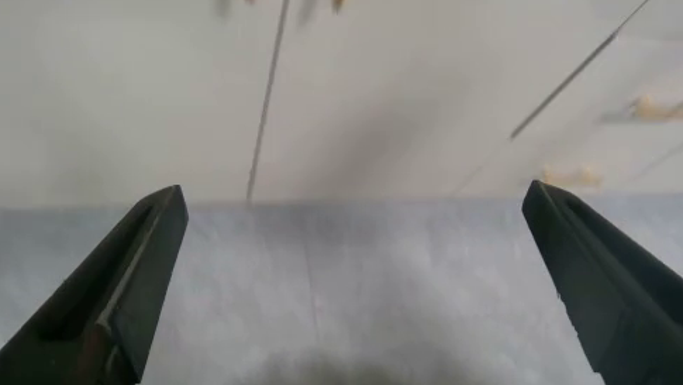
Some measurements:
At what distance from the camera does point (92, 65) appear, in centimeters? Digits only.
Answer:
46.4
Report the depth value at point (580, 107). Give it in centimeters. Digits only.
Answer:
74.0
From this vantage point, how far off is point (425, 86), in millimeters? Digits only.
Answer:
610
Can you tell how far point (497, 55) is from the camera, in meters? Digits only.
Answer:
0.583
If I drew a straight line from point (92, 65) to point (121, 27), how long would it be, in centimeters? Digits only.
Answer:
6.4
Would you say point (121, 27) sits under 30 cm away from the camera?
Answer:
Nope
